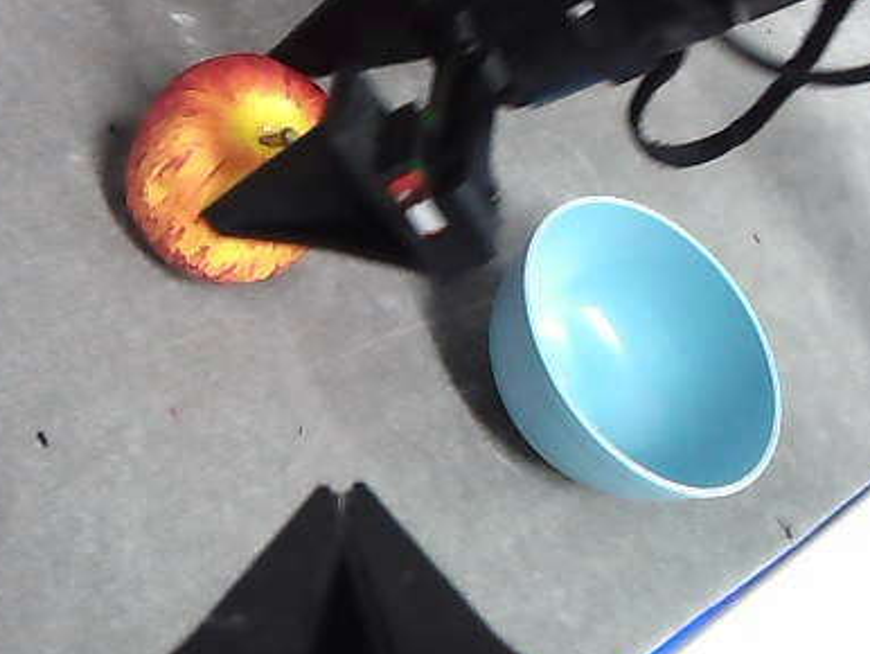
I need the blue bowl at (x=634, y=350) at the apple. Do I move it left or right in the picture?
Left
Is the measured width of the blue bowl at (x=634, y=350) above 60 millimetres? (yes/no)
Yes
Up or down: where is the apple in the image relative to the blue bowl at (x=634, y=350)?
Up
